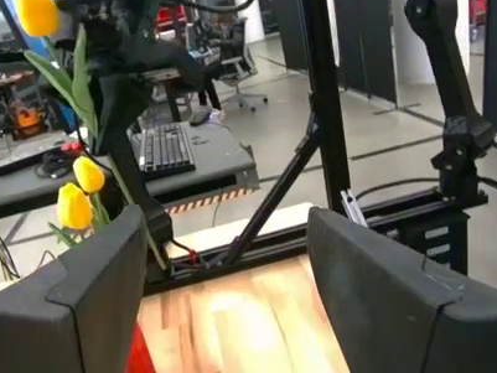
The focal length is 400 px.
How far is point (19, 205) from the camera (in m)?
1.023
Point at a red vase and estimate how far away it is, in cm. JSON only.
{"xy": [140, 352], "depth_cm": 52.0}
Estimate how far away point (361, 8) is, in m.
3.897
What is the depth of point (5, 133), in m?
5.738
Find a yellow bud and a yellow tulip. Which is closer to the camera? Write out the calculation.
Yellow bud: pixel (91, 176), depth ≈ 48.5 cm
Yellow tulip: pixel (35, 6), depth ≈ 33.3 cm
Depths: 33.3 < 48.5
Answer: yellow tulip
